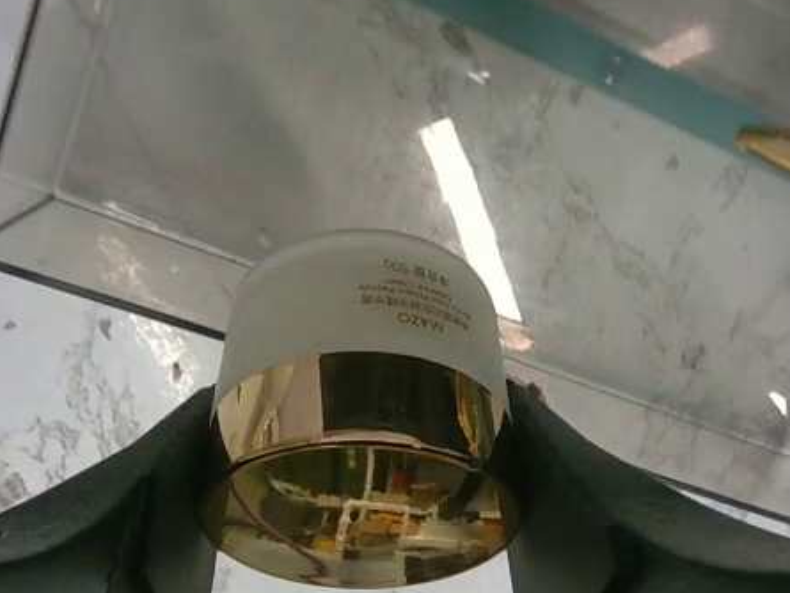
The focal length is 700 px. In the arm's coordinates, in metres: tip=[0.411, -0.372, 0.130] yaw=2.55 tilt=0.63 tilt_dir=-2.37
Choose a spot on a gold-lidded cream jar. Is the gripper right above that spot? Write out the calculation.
Gold-lidded cream jar: at (361, 414)
Going straight down, the gripper lands at: (366, 402)
Error right in the picture ≈ -0.006 m
Error up in the picture ≈ 0.016 m
Picture right, in the arm's axes = (cos(yaw), sin(yaw)) = (cos(2.55), sin(2.55)) = (-0.830, 0.558)
Picture up, in the arm's axes = (-sin(yaw), cos(yaw)) = (-0.558, -0.830)
Move = error right × picture right + error up × picture up = -0.006 × (-0.830, 0.558) + 0.016 × (-0.558, -0.830) = (-0.004, -0.017) m
New position = tip + move = (0.411, -0.372) + (-0.004, -0.017) = (0.407, -0.389) m
Length of the move = √((-0.004)² + (-0.017)²) = 0.017 m
Lined up (within 0.02 m)? 0.017 < 0.02, so yes
